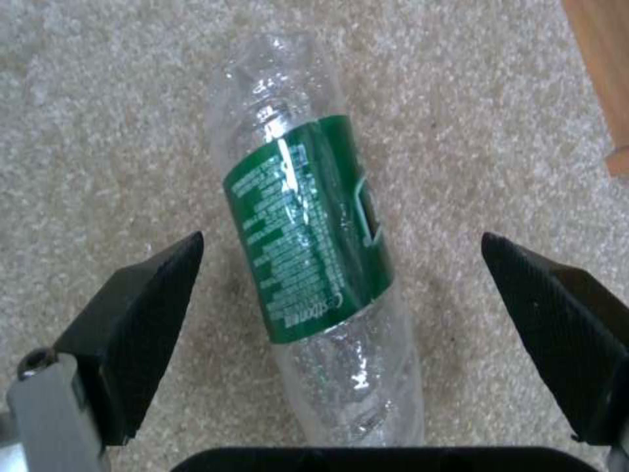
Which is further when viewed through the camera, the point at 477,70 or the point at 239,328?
the point at 477,70

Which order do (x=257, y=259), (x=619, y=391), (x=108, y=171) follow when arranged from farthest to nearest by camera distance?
(x=108, y=171) > (x=257, y=259) > (x=619, y=391)

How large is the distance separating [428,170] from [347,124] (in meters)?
0.086

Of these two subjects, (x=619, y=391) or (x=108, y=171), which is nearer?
(x=619, y=391)

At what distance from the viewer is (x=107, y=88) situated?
0.152 meters

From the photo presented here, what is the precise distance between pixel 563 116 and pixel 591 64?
3.8 cm

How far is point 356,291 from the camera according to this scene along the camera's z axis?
11.5cm

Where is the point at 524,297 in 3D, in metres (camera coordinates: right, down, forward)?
(0.066, 0.014, 0.098)

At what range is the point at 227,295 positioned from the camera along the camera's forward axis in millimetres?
157

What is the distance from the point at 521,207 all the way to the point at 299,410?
0.173m

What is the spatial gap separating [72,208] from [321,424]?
13.3 centimetres

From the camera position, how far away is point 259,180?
0.368 ft

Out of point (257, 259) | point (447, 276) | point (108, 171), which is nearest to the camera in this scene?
point (257, 259)

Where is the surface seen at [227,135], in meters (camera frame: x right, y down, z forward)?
(-0.032, -0.029, 0.118)

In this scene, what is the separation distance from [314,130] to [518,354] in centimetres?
17.2

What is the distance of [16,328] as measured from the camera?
137 mm

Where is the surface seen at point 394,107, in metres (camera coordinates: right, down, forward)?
(0.048, -0.058, 0.187)

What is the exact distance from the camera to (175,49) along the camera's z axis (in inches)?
6.33

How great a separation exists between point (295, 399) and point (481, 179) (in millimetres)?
153

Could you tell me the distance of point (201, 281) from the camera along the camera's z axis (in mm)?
155

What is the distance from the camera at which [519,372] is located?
7.65 inches

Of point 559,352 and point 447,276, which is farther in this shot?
point 447,276

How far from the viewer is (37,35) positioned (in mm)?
147
